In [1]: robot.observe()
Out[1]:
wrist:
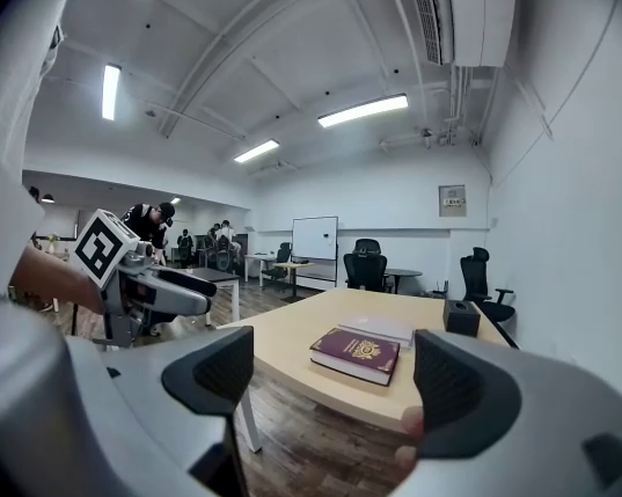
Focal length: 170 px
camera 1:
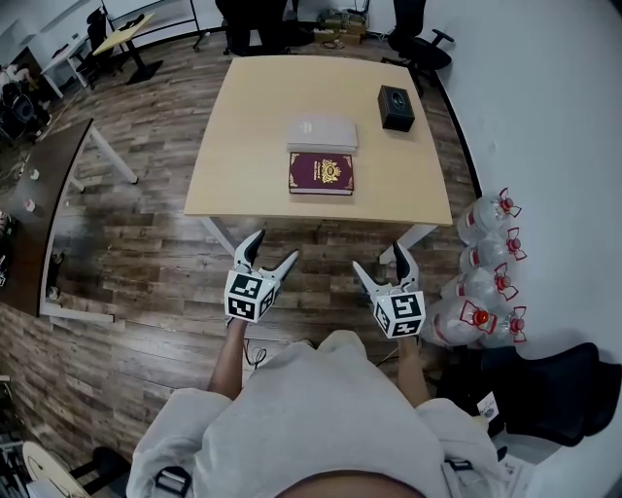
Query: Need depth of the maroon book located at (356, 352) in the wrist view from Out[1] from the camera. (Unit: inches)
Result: Close to 16.2 inches.
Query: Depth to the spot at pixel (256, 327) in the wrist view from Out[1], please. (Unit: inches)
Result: It's 25.5 inches away.
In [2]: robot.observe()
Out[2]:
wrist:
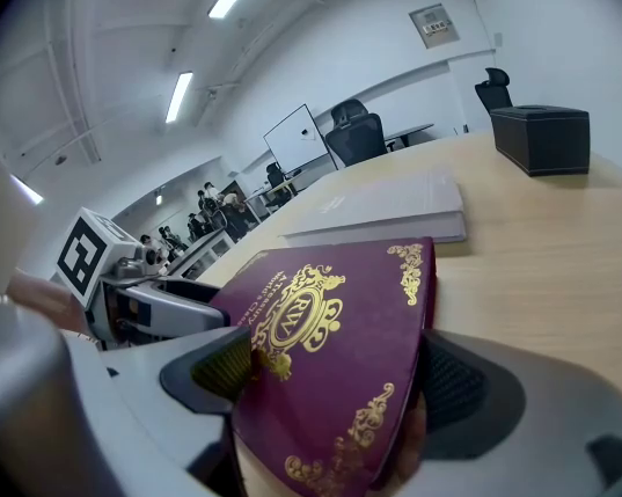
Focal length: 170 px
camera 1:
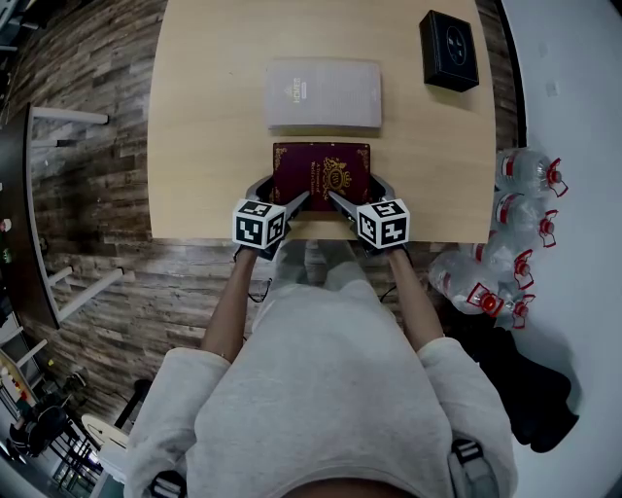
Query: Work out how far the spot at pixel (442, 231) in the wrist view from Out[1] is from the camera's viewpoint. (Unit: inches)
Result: It's roughly 99.4 inches from the lens.
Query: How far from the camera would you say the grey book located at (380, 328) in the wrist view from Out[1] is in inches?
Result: 22.1 inches from the camera.
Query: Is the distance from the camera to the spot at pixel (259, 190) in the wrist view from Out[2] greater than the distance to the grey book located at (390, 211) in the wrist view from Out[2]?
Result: Yes.
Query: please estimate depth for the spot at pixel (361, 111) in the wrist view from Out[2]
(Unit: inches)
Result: 46.2 inches from the camera.
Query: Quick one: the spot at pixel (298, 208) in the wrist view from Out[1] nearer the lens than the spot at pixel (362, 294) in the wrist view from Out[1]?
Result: No.
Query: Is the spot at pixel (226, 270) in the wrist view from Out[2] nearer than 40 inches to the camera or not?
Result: Yes.
